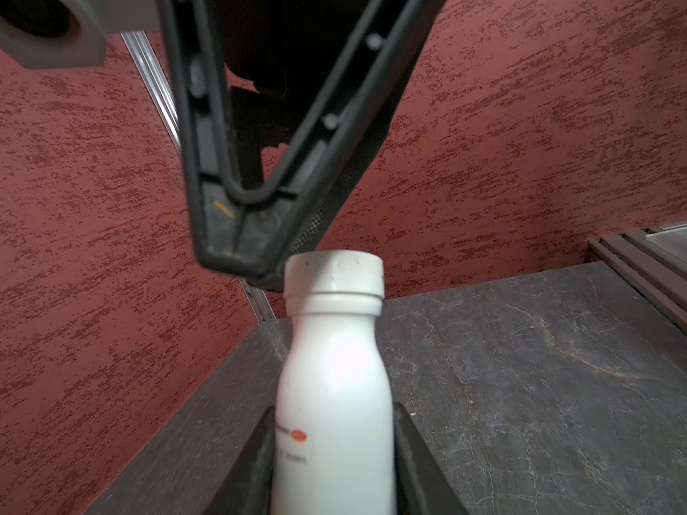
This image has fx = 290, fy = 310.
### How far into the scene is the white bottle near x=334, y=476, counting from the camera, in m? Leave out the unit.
0.067

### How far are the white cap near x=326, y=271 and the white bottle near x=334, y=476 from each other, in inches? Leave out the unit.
1.8

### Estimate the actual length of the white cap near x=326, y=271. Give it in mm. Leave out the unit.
29

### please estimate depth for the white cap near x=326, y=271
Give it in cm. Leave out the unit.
8.0

